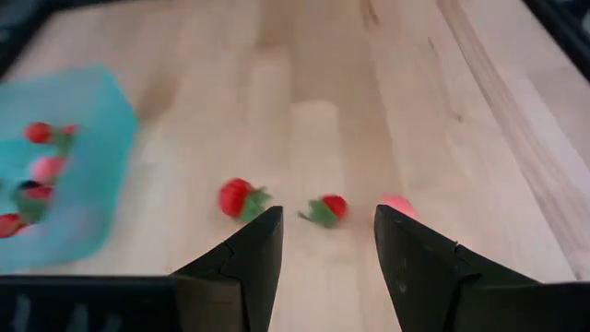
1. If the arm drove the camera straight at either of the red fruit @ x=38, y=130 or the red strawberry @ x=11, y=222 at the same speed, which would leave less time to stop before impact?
the red strawberry
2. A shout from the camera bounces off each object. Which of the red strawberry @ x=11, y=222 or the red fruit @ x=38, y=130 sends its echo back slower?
the red fruit
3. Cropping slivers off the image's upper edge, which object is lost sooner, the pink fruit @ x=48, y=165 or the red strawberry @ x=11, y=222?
the pink fruit
